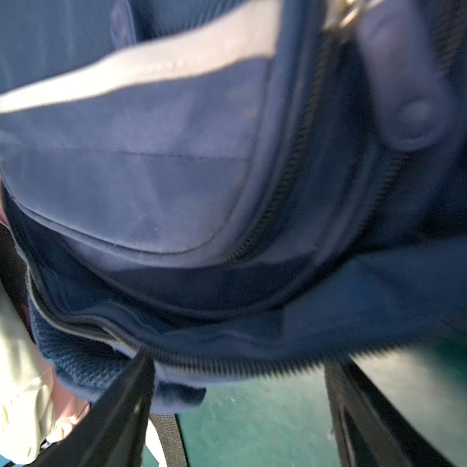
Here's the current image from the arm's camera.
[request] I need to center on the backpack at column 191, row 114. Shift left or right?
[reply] Left.
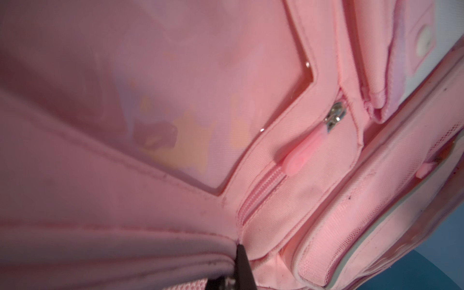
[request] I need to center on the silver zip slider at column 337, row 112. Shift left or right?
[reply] Right.
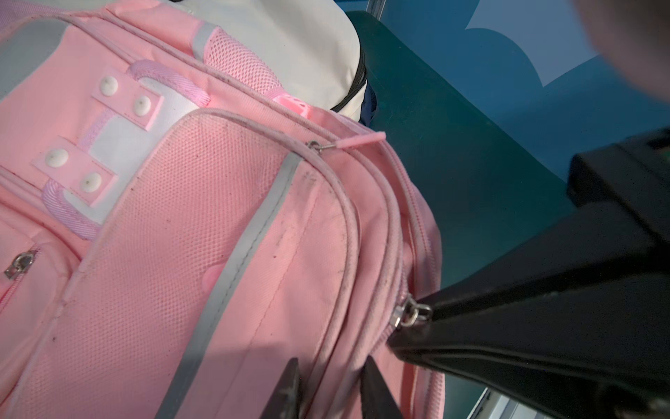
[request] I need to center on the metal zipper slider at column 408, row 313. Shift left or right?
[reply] Right.
